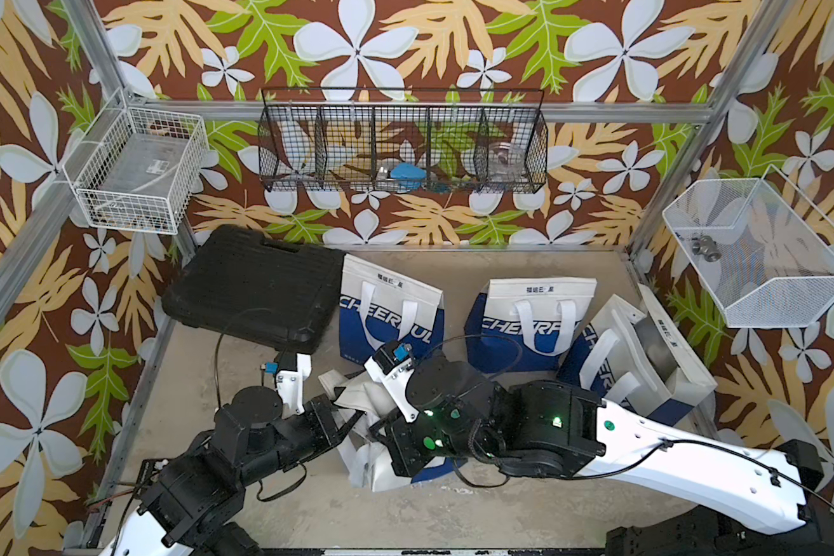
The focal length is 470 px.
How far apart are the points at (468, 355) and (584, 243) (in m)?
0.516
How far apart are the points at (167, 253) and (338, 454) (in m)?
0.726
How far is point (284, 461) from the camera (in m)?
0.572
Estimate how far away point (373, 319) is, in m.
0.890
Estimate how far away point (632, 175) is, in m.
1.107
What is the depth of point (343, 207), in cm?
117.7
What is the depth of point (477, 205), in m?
1.173
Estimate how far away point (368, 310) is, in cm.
86.3
